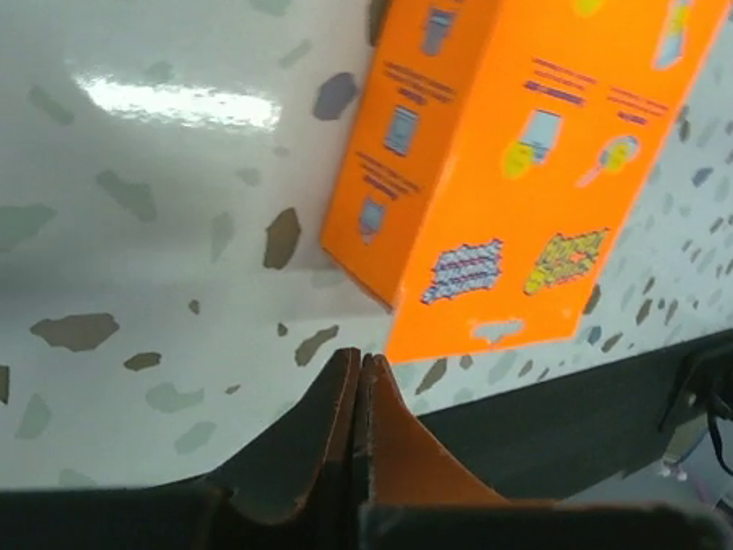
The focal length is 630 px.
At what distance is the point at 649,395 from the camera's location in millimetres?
446

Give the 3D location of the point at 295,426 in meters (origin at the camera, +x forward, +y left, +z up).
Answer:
(0.098, 0.011, -0.023)

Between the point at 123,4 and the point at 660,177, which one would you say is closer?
the point at 123,4

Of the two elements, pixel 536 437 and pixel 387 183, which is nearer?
pixel 387 183

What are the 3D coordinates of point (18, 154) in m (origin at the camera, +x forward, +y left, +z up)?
(0.141, 0.077, 0.027)

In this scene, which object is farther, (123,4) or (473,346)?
(473,346)

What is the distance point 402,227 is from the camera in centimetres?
17.0

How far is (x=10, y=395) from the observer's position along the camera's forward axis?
0.168 m

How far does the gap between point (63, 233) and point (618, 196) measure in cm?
17.2

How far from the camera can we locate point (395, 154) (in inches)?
6.75

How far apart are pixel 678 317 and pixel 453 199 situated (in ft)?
1.061

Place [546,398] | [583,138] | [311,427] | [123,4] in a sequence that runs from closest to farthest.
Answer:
[311,427] < [123,4] < [583,138] < [546,398]

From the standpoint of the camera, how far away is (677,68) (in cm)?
19.6

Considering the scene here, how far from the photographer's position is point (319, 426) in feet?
0.320

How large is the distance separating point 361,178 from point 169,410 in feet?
0.308

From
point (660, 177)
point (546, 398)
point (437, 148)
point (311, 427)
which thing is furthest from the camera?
point (546, 398)

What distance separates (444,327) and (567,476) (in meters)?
0.279

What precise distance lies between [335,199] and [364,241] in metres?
0.019

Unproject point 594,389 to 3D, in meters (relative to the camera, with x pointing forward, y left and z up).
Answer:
(0.387, -0.142, -0.071)

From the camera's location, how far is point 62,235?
0.509 feet

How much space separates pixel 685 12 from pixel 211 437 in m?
0.203

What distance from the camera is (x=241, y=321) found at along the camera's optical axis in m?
0.200

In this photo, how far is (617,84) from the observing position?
0.181m
